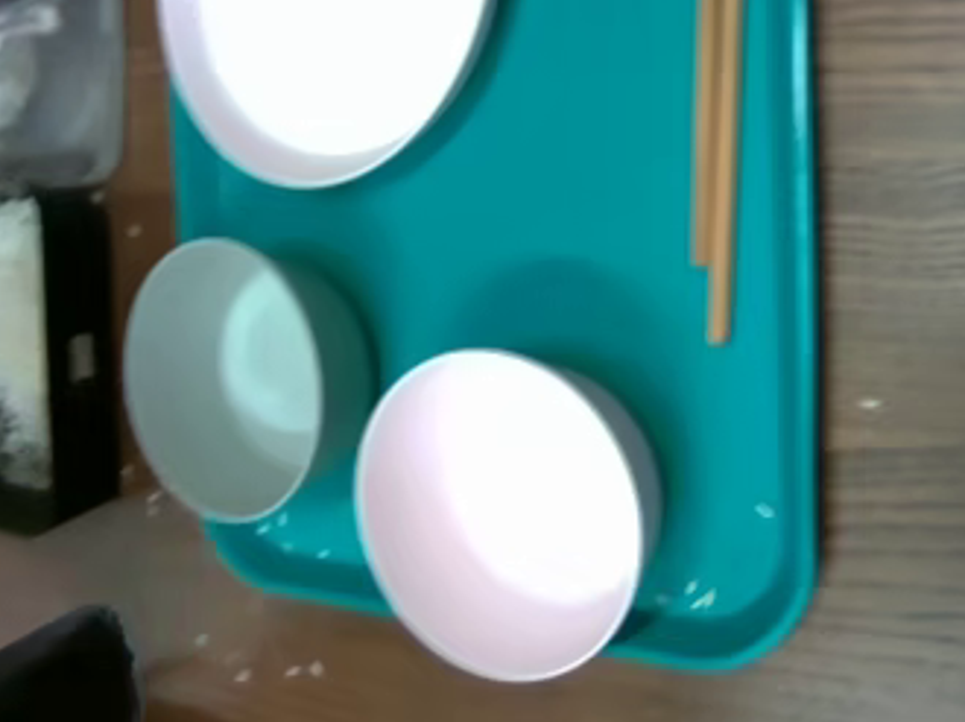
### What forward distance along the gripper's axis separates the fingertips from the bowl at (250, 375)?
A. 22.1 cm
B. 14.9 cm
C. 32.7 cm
C

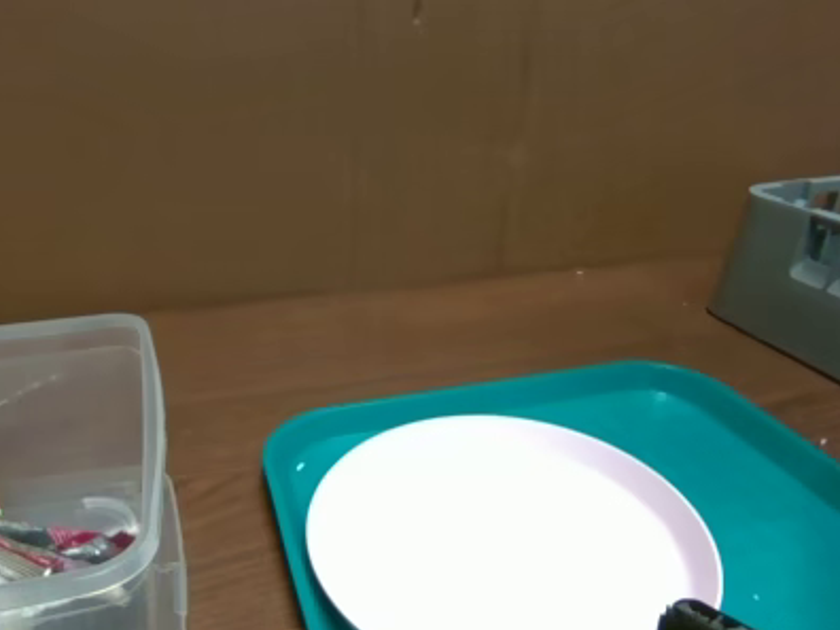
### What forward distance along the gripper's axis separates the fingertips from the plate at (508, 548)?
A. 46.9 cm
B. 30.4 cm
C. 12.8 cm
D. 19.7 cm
D

